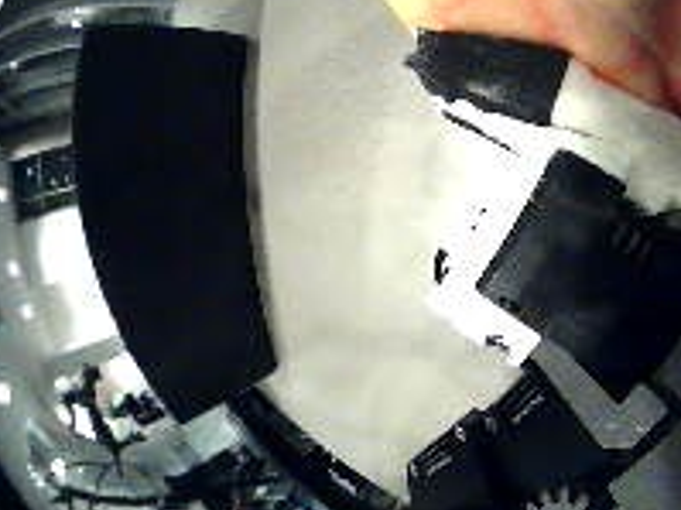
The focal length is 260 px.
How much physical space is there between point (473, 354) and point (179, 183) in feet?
0.75

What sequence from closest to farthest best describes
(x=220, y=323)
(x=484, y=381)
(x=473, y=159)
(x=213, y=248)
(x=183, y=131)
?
1. (x=473, y=159)
2. (x=484, y=381)
3. (x=183, y=131)
4. (x=213, y=248)
5. (x=220, y=323)

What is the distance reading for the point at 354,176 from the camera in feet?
0.44

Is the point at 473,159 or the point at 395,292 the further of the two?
the point at 395,292

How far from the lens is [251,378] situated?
0.30 metres

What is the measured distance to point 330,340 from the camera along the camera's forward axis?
0.20m

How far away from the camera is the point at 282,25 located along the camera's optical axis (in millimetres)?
145

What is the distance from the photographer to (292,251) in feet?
0.67

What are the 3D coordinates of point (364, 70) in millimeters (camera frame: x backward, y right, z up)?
(-109, 8, 91)

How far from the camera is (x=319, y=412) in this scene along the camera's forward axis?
0.931 ft

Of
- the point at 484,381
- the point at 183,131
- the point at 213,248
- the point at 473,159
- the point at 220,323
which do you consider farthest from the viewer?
the point at 220,323

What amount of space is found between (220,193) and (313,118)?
0.12 m

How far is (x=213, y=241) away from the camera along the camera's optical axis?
22.4cm

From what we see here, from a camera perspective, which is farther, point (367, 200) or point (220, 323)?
point (220, 323)

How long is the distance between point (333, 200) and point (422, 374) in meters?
0.12

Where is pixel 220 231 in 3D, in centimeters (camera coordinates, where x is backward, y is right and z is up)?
(-22.7, -10.7, 1.9)

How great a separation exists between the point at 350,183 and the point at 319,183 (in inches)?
1.06

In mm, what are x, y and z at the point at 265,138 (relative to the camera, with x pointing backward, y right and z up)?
(-192, -63, 89)

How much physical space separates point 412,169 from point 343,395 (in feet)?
0.67

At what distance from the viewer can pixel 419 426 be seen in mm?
163

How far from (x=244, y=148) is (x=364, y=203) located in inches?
5.84

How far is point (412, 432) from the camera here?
0.17 meters

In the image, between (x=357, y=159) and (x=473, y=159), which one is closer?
(x=473, y=159)
